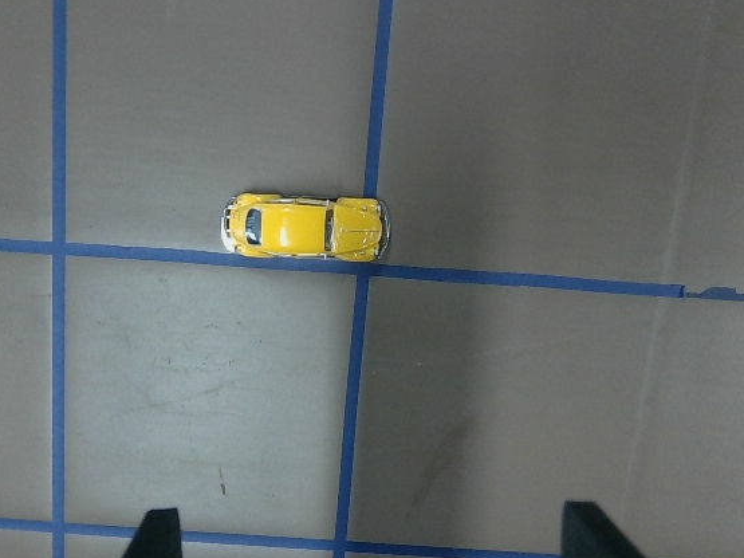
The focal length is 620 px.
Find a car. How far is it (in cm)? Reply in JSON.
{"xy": [346, 228], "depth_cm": 45.5}
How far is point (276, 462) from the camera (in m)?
0.518
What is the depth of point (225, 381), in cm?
50.6
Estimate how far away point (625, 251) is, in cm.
48.8
